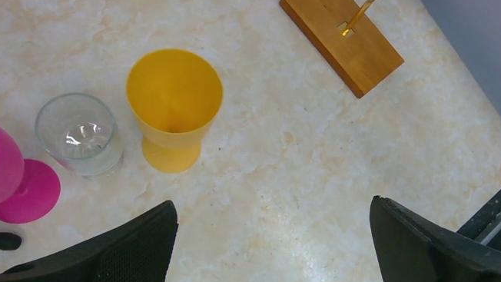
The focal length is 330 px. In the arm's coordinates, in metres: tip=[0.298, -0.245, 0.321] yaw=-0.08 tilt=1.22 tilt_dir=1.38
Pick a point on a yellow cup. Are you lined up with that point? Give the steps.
Yellow cup: at (174, 106)
Going straight down, the gripper lands at: (207, 252)
Gap right in the image ≈ -0.056 m
Gap up in the image ≈ 0.149 m
Image right, in the arm's axes = (cos(yaw), sin(yaw)) = (cos(-0.08), sin(-0.08)) = (0.997, -0.080)
Image up, in the arm's axes = (-sin(yaw), cos(yaw)) = (0.080, 0.997)
Move = gap right * image right + gap up * image up = -0.056 * (0.997, -0.080) + 0.149 * (0.080, 0.997) = (-0.044, 0.153) m
New position = tip + move = (0.298, -0.245) + (-0.044, 0.153) = (0.254, -0.092) m
Length of the move = sqrt((-0.044)^2 + 0.153^2) = 0.159 m
Lined up (within 0.02 m)? 0.159 >= 0.02, so no
